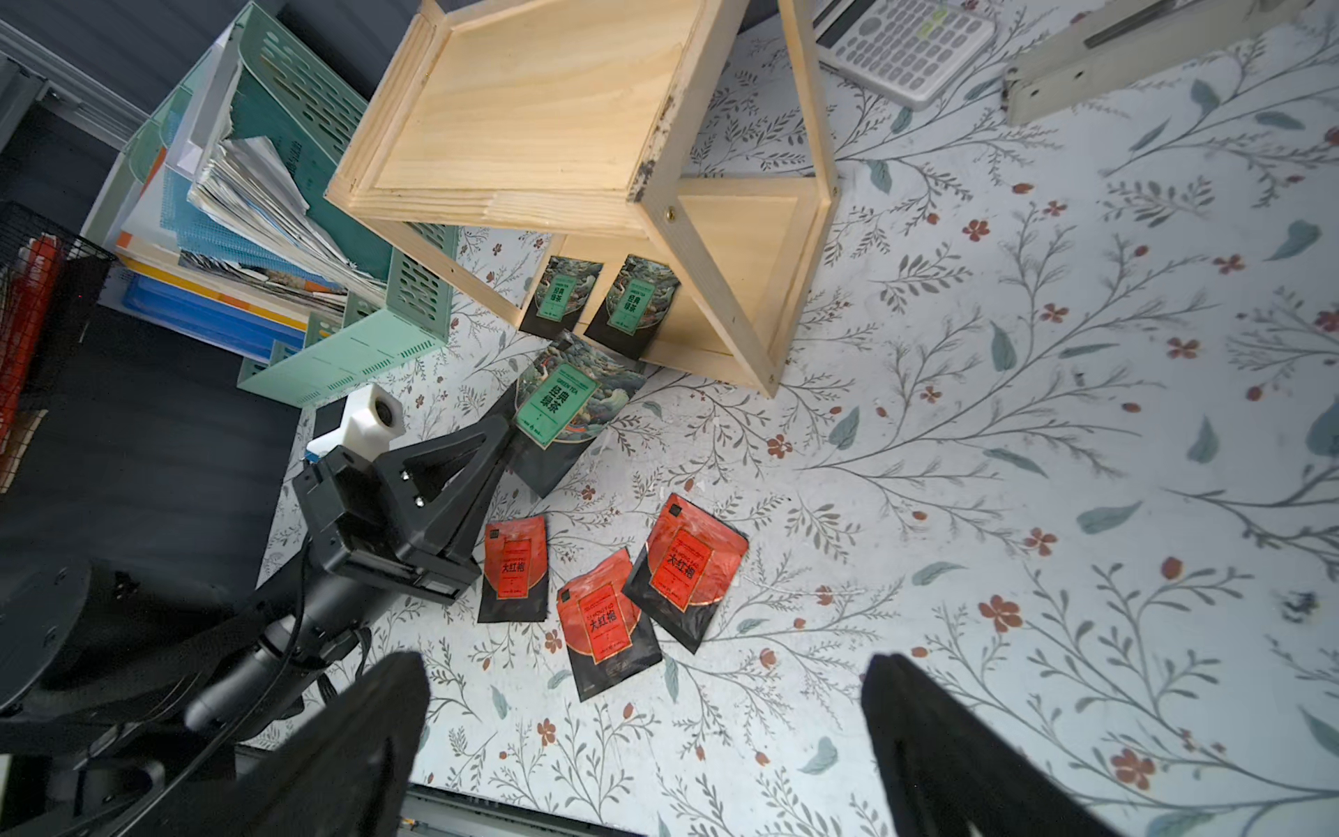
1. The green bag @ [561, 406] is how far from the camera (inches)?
11.0 in
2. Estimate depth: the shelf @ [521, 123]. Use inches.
11.4 in
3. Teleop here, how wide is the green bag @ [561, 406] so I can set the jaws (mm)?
86 mm
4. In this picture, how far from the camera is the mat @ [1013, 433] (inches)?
11.9 in
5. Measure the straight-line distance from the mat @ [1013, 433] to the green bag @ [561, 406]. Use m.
0.288 m
